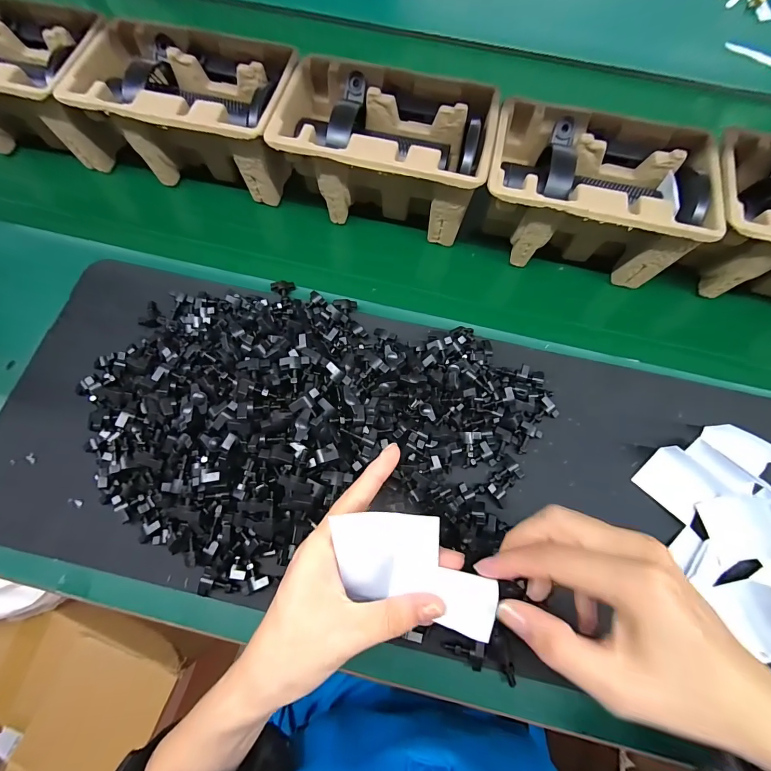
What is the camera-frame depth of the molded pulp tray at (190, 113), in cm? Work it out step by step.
Edges: (56, 87), (266, 125)
Actual span across the line of sight ~ 25.5 cm
Apparent span = sqrt((266 - 56)**2 + (125 - 87)**2) = 213 px
Focal length ~ 370 px
Distance = focal length * actual span / apparent span = 370 * 25.5 / 213 = 44.3 cm
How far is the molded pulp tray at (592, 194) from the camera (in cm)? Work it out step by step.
Edges: (488, 191), (722, 191)
Actual span across the line of sight ~ 26.2 cm
Apparent span = 722 - 488 = 234 px
Distance = focal length * actual span / apparent span = 370 * 26.2 / 234 = 41.4 cm
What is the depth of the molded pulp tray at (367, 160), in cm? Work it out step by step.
Edges: (267, 125), (489, 170)
Actual span across the line of sight ~ 26.2 cm
Apparent span = sqrt((489 - 267)**2 + (170 - 125)**2) = 227 px
Distance = focal length * actual span / apparent span = 370 * 26.2 / 227 = 42.7 cm
